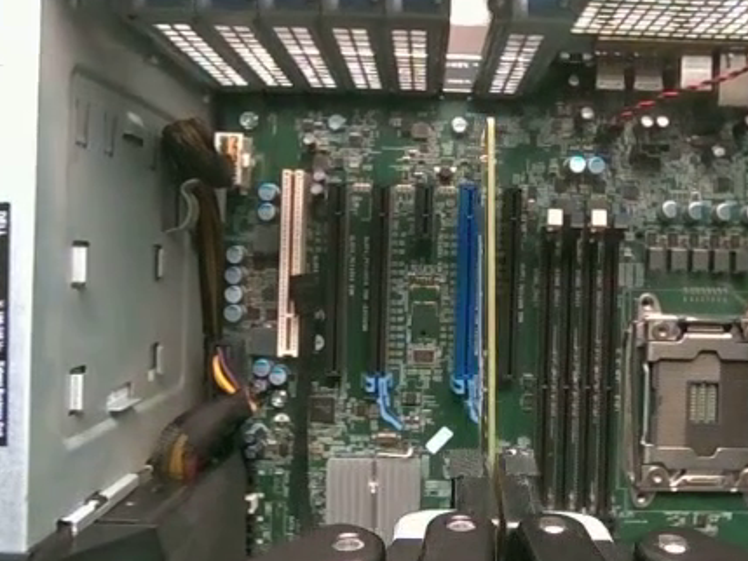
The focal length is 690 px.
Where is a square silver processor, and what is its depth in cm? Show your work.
Location: (703, 375)
Edges: (703, 319), (703, 492)
Size in the image = 492 - 319 = 173 px
Physical size ~ 8.3 cm
Depth = focal length * physical size / size in the image = 690 * 8.3 / 173 = 33.1 cm
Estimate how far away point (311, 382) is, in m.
0.327
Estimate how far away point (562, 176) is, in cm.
33.1
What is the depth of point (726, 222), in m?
0.332
